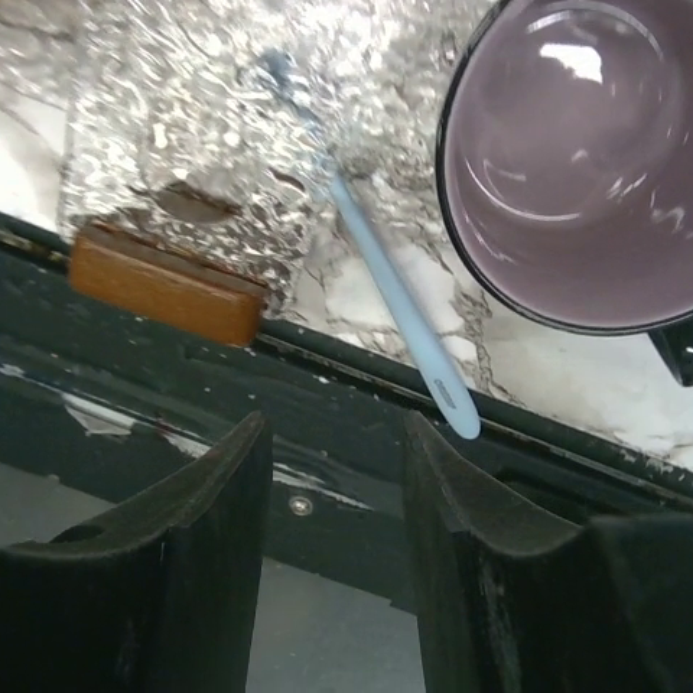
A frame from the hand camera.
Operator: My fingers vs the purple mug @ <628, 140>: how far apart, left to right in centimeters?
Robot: right 10.4
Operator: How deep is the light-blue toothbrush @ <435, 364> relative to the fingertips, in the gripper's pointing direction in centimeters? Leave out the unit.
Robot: 7.5
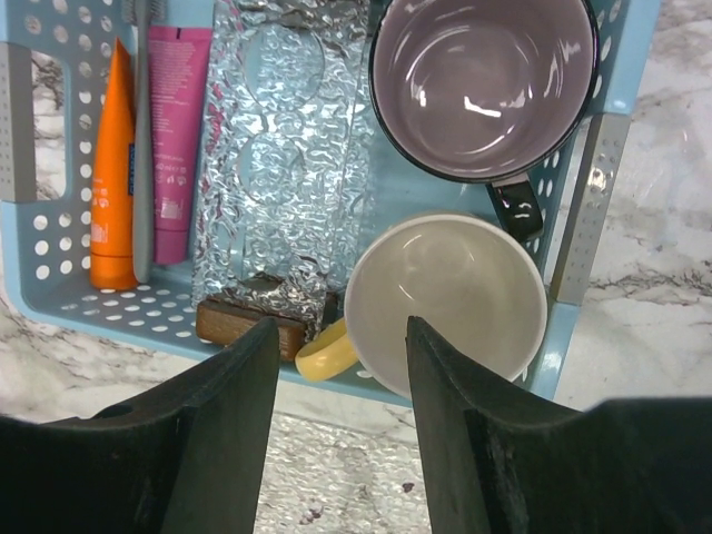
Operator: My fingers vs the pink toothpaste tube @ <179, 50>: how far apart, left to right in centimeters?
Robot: left 10.5
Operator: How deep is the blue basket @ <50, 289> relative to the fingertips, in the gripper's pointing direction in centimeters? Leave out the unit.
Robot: 7.7
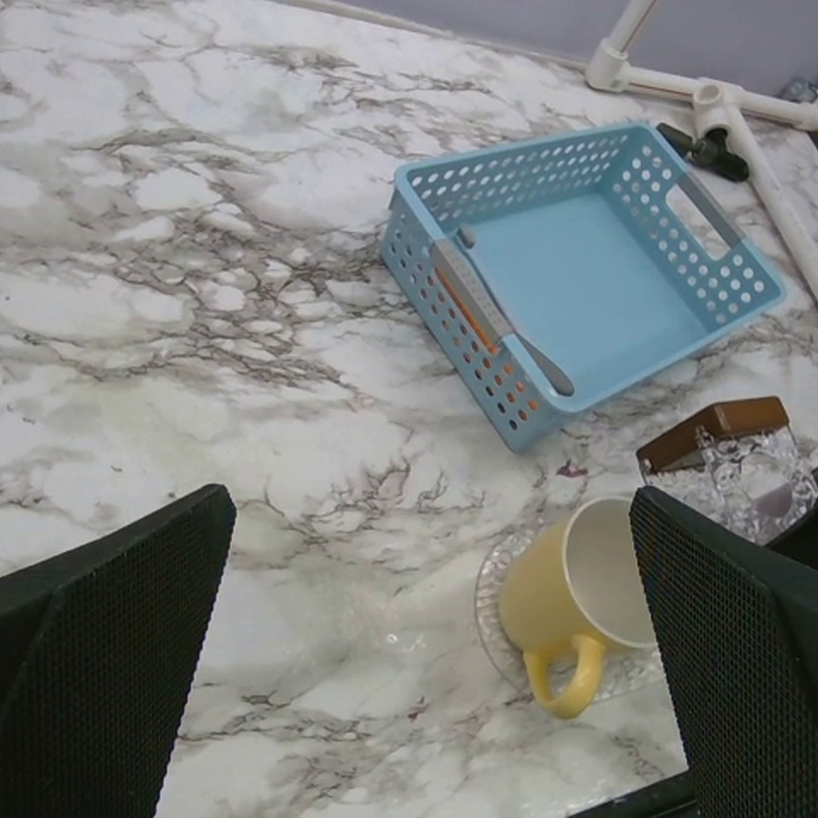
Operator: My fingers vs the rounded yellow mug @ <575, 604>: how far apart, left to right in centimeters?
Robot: right 6.3
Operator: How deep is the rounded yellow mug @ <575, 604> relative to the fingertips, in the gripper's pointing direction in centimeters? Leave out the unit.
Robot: 5.8
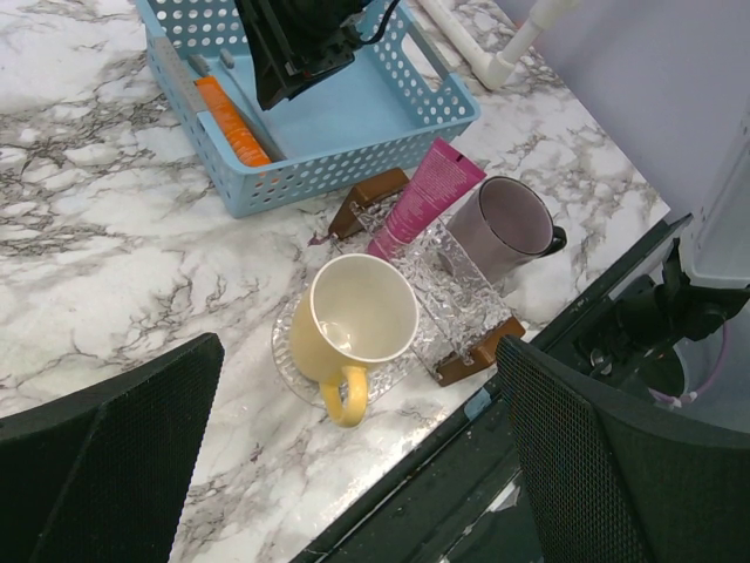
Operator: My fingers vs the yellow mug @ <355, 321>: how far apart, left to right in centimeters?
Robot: left 1.3
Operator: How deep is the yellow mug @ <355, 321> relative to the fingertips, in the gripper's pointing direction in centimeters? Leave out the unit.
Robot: 14.9
